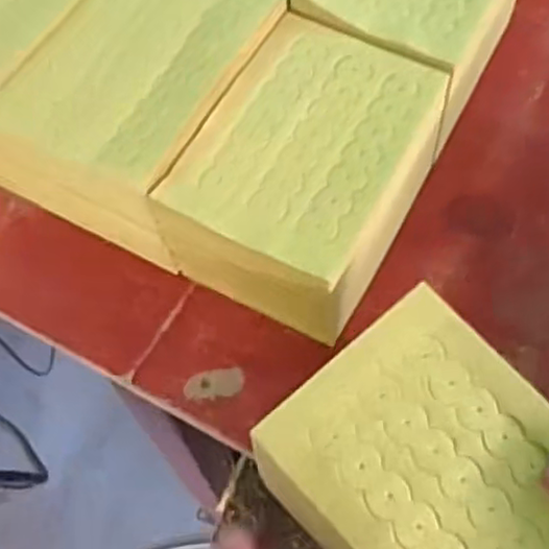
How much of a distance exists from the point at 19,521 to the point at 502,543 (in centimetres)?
107.3

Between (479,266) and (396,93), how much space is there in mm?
139

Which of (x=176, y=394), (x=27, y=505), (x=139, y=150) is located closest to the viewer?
(x=139, y=150)

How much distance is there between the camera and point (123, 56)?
43.7cm

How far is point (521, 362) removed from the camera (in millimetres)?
461

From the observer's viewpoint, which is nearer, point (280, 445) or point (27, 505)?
point (280, 445)

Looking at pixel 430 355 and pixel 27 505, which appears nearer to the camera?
pixel 430 355

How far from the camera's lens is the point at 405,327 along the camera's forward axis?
1.170ft

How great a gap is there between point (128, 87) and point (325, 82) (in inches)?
4.58

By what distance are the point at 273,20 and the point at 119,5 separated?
98 millimetres

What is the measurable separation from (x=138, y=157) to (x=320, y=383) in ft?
0.55

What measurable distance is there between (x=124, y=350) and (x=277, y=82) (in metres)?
0.20

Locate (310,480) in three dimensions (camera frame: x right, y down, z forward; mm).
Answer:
(17, 94, 323)

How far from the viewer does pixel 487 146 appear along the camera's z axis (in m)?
0.53

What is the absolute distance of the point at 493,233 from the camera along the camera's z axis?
50.0 cm

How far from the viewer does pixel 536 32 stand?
576mm

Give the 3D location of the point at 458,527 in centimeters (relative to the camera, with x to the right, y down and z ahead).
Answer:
(8.3, 11.4, 31.5)

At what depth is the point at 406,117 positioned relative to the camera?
420mm

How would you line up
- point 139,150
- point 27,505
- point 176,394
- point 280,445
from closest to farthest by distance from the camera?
point 280,445
point 139,150
point 176,394
point 27,505

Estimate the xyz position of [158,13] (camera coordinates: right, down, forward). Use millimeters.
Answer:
(-72, -163, 452)

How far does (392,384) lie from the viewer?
34.6cm

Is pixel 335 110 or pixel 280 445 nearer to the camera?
pixel 280 445

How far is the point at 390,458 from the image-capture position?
1.078 feet
